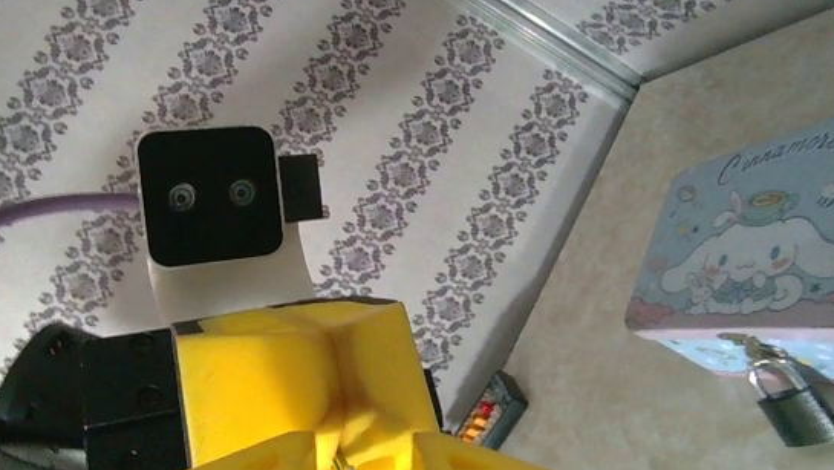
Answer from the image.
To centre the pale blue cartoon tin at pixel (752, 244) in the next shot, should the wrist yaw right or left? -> right
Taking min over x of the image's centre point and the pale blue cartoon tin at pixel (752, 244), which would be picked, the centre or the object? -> the centre
